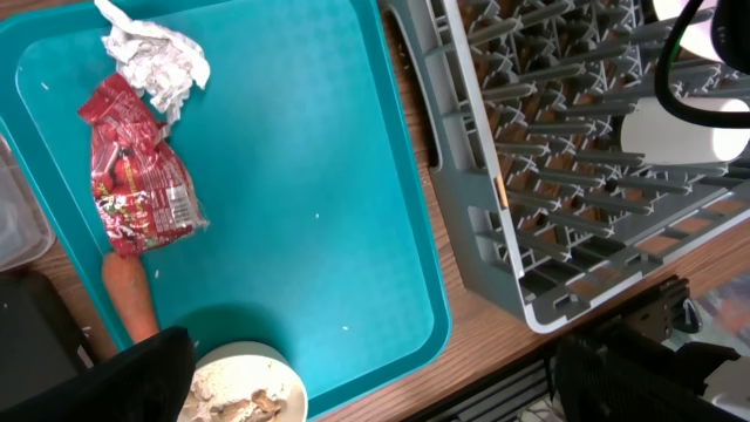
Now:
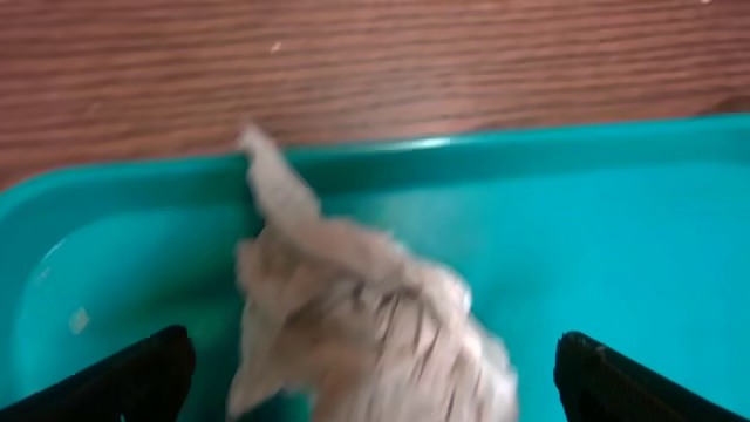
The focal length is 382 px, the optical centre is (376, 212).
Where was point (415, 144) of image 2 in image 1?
out of view
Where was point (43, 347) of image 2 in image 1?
[35, 100]
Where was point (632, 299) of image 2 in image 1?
[294, 52]
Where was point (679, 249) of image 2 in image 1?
[311, 28]
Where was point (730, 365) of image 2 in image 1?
[344, 76]
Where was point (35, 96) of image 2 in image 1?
out of view
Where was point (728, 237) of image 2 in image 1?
[333, 20]
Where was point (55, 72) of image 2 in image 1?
out of view
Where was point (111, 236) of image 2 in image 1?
[47, 48]
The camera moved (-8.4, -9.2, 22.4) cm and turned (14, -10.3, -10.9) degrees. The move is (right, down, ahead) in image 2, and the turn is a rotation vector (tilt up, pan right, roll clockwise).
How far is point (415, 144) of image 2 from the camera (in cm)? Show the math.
Same point in image 1: out of view, so can't triangulate
Depth by eye: about 11.7 cm
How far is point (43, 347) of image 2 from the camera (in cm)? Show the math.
Same point in image 1: (35, 100)
Lens distortion: small
With the camera's turn undone = (35, 100) rotated by (-14, 10.3, 10.9) degrees = (169, 158)
Parallax in y = 158 - 347 = -189 px
Pixels from centre = 158 - 212 = -54 px
Depth = (focal length * move down - pixels from centre * move ahead) / parallax = (382 * (-9.2) - (-54) * 22.4) / (-189) = (-3514.4 - (-1209.6)) / (-189) = -2304.8 / (-189) = 12.2 cm
